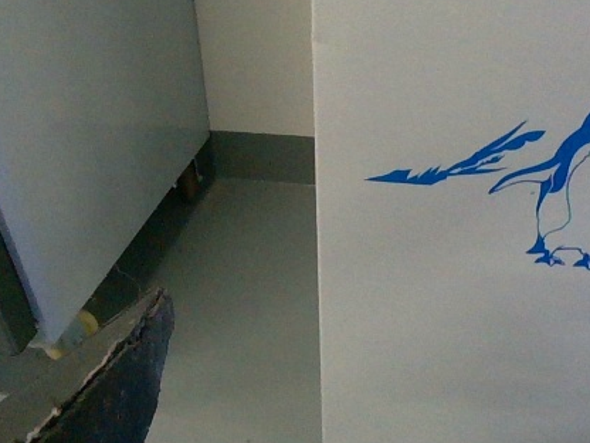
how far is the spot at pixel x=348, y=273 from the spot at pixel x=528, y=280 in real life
13.3 cm.
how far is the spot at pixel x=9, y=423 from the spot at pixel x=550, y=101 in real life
32.5 cm.
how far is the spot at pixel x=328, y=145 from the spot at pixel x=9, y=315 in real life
42.9 cm.
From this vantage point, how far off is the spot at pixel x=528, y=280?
39.6 cm.
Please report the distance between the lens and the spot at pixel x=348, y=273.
43.7 cm.
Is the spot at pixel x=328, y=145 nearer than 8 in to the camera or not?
No.
